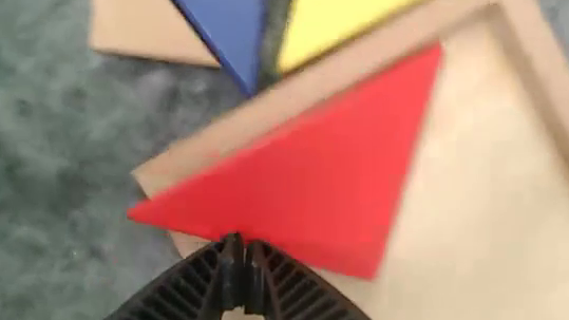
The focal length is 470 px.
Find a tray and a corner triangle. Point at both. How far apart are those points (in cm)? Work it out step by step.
Tray: pixel (524, 31), depth ≈ 13.6 cm
Corner triangle: pixel (302, 185), depth ≈ 13.0 cm
Gap across the image ≈ 7.7 cm
Depth gap = 13.6 - 13.0 = 0.6 cm
Straight-line distance = √(gap across the image² + depth gap²) = √(7.7² + 0.6²) = 7.7 cm
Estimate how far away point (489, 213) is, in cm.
14.4
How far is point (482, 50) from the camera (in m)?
0.14
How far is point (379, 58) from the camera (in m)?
0.13
